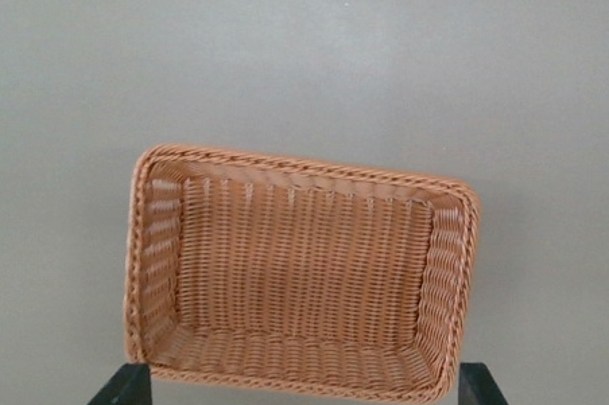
Centering the tool tip on the brown basket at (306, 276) calls for a sideways translation of 1.1 inches left.
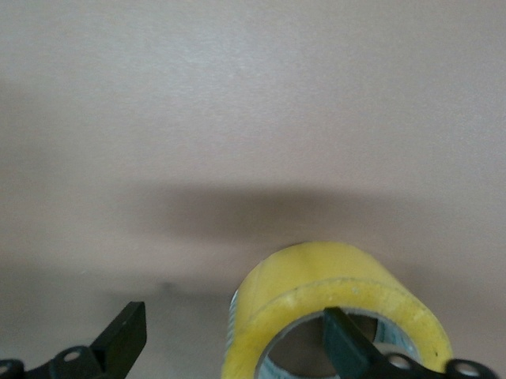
Centering the tool tip on the tape calls for a sideways translation of 1.3 inches right.
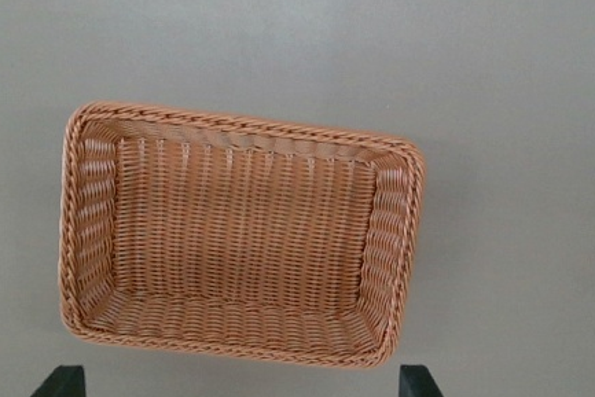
Centering the tool tip on the brown basket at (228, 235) calls for a sideways translation of 1.7 inches left.
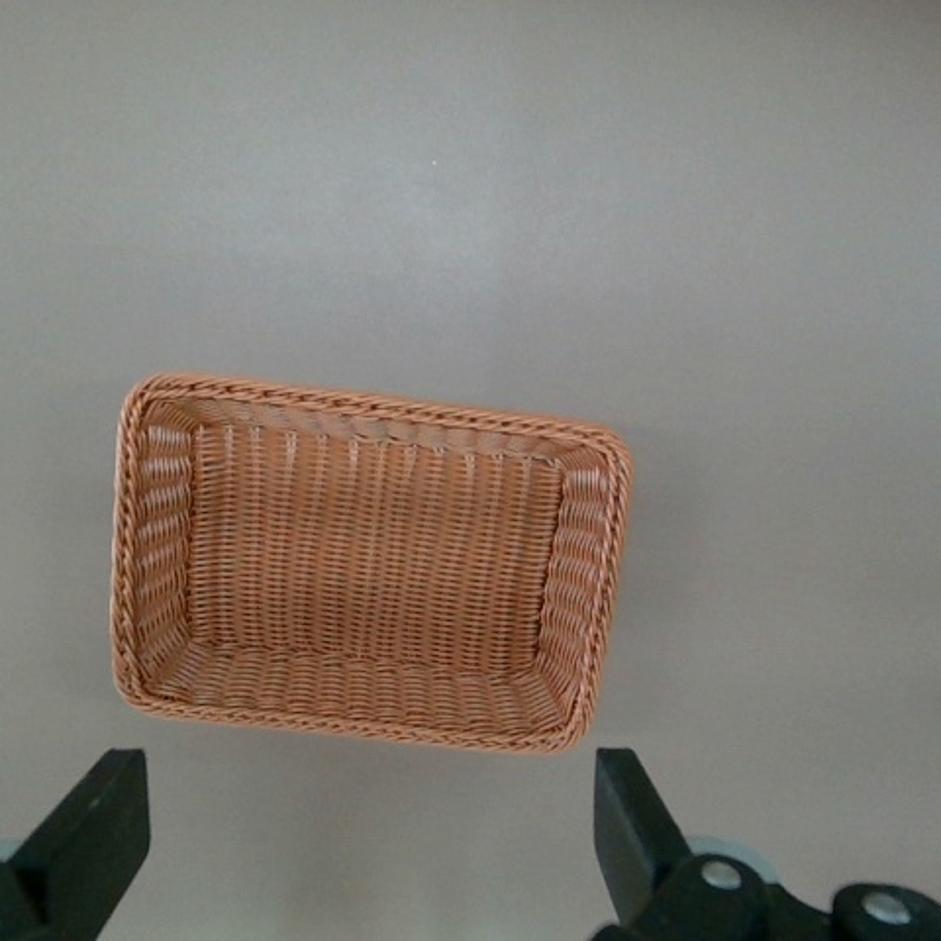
Centering the tool tip on the brown basket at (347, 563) calls for a sideways translation of 1.8 inches left.
